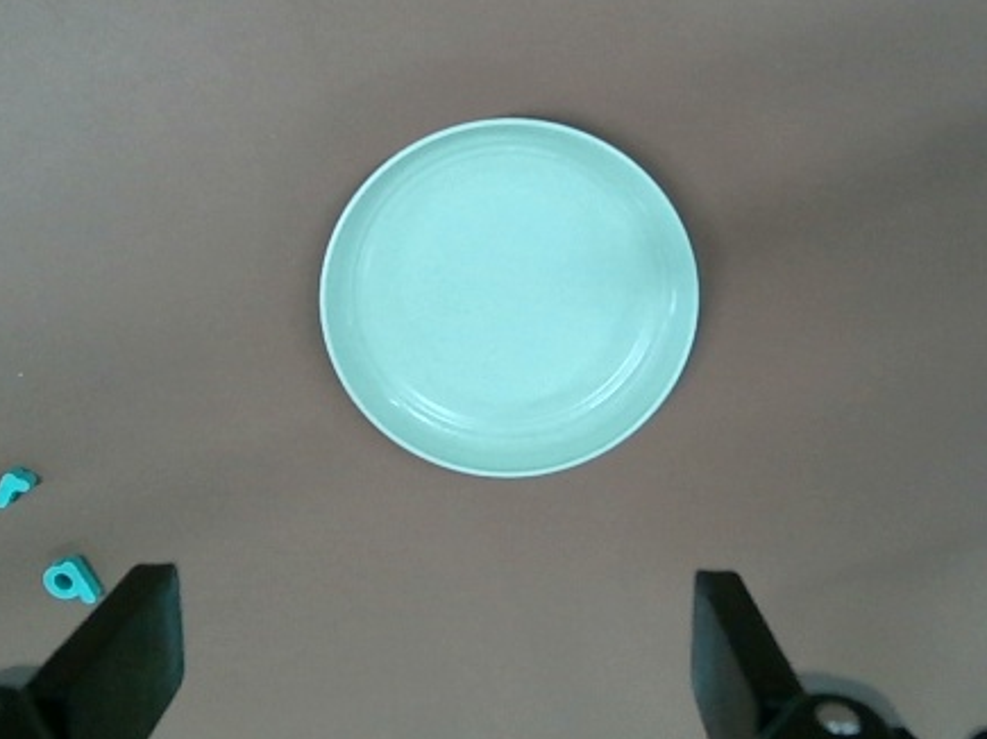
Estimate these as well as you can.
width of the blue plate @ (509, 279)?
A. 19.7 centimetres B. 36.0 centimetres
A. 19.7 centimetres
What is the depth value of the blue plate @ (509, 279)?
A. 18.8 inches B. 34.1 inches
A. 18.8 inches
